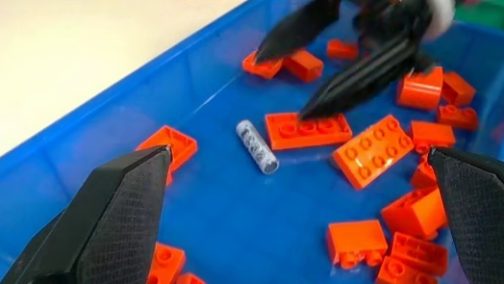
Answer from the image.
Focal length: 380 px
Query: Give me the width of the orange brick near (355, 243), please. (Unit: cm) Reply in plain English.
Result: A gripper closing on the orange brick near (355, 243) needs an opening of about 2.2 centimeters.
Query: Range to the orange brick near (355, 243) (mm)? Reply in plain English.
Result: The estimated depth of the orange brick near (355, 243) from the camera is 211 millimeters.
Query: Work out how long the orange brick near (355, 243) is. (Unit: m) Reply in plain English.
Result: The span of the orange brick near (355, 243) along its longest direction is 0.032 meters.
